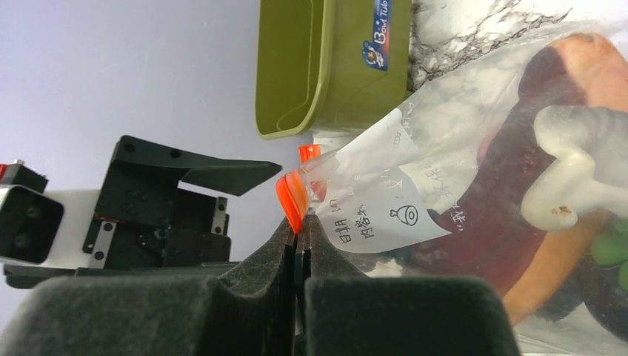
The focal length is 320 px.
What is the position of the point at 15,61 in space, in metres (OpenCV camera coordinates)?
(-0.510, -0.200, 0.539)

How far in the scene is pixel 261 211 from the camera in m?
0.779

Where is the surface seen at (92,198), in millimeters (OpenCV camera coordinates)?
(-159, 13, 226)

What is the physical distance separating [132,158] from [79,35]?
0.514 meters

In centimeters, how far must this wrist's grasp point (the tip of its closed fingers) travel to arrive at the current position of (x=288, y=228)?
2.9

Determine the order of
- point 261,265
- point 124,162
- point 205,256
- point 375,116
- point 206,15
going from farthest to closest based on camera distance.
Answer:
point 206,15, point 375,116, point 205,256, point 124,162, point 261,265

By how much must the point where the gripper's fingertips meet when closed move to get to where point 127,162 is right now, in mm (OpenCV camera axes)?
(-127, -31, 76)

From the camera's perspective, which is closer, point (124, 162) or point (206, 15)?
point (124, 162)

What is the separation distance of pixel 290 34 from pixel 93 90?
38.9 cm

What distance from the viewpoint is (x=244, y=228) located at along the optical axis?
766 millimetres

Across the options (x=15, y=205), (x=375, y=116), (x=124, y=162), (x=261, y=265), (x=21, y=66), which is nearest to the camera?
(x=261, y=265)

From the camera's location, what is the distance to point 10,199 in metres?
0.187

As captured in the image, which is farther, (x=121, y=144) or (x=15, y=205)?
(x=121, y=144)

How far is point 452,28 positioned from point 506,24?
7.6 cm

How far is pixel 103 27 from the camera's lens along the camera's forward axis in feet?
1.917

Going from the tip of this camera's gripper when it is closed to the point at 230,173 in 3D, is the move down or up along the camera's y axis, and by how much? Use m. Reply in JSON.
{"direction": "up", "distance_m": 0.023}

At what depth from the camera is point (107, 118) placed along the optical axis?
60.9cm

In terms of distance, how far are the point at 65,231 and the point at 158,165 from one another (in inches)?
2.92

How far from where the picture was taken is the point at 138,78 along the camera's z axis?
62.0 cm

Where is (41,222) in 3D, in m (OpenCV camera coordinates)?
(-0.178, 0.027, 0.205)

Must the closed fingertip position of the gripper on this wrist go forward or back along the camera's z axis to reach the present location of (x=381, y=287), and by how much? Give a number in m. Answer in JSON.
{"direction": "back", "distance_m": 0.116}

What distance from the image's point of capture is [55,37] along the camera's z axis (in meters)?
0.556

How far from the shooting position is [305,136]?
2.597ft

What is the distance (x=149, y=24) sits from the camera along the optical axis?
0.615 m

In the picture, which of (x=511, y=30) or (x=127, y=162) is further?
(x=511, y=30)

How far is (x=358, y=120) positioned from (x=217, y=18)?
1.386 feet

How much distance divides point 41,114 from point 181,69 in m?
0.254
